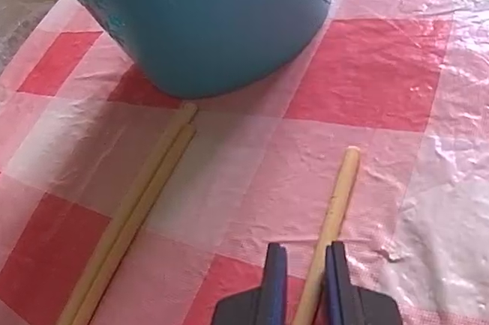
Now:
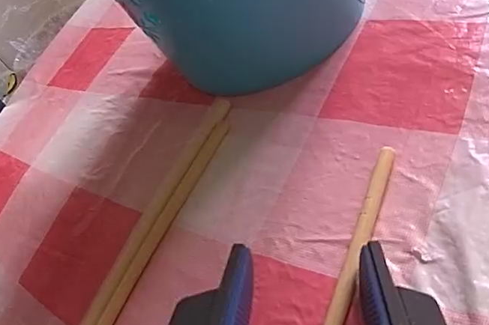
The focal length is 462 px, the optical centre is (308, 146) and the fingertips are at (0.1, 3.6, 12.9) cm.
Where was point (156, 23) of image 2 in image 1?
[120, 26]
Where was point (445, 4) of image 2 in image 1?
[411, 3]
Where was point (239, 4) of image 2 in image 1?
[202, 6]
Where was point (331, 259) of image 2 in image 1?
[298, 260]
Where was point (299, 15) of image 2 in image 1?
[262, 16]
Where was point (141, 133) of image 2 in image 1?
[108, 137]
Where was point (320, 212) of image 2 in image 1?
[287, 213]
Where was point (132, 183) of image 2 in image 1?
[100, 188]
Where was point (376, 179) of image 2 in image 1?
[341, 178]
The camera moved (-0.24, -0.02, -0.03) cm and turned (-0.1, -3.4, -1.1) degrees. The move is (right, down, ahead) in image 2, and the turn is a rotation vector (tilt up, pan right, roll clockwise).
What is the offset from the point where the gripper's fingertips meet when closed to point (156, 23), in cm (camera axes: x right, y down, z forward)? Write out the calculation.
In image 1: (120, 26)
Lens distortion: too large to triangulate
Depth: about 17.2 cm
Right of the camera: about -6.1 cm
Down from the camera: about -4.9 cm
Offset = (right, down, depth) - fingertips = (-6.1, -4.9, 17.2) - (0.1, 3.6, 12.9) = (-6.2, -8.5, 4.3) cm
Is that point where the fingertips would close? no
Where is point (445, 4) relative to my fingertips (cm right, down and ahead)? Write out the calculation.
In image 1: (411, 3)
Lens distortion: too large to triangulate
Depth: about 18.7 cm
Right of the camera: about 5.9 cm
Down from the camera: about -6.1 cm
Offset = (right, down, depth) - fingertips = (5.9, -6.1, 18.7) - (0.1, 3.6, 12.9) = (5.8, -9.7, 5.8) cm
Is that point where the fingertips would close? no
